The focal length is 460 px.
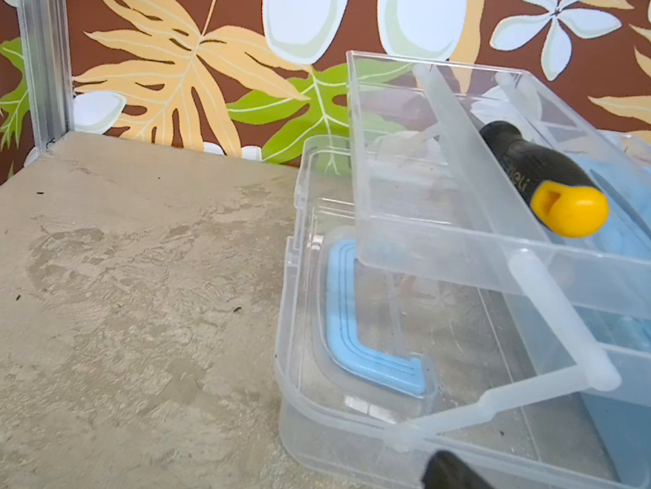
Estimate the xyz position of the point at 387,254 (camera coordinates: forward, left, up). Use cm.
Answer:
(18.1, -2.0, -0.3)

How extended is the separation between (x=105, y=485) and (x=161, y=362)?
72 mm

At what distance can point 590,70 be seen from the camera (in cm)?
49.6

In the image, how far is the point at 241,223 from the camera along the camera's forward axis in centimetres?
39.1

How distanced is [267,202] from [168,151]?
0.439 ft

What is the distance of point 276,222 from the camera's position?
1.328ft

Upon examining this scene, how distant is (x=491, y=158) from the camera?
25.0 cm

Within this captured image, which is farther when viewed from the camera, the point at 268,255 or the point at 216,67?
the point at 216,67

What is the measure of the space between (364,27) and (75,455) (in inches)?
16.71

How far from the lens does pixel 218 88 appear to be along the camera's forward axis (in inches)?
19.58

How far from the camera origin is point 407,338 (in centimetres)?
32.7

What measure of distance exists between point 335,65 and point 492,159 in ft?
0.921

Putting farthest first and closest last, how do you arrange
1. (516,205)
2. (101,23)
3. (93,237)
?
(101,23) > (93,237) > (516,205)

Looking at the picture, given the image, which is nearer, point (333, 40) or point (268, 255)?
point (268, 255)

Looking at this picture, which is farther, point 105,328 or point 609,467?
point 609,467

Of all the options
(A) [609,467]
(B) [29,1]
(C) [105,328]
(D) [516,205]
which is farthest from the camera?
(B) [29,1]

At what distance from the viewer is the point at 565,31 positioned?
0.478m

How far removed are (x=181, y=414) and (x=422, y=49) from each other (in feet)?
1.290

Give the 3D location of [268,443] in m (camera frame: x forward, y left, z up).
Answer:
(0.241, 0.031, -0.094)

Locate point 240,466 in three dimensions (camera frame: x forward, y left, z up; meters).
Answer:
(0.227, 0.043, -0.101)

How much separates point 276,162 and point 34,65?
0.967ft

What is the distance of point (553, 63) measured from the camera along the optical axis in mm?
493

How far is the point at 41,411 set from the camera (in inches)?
8.50
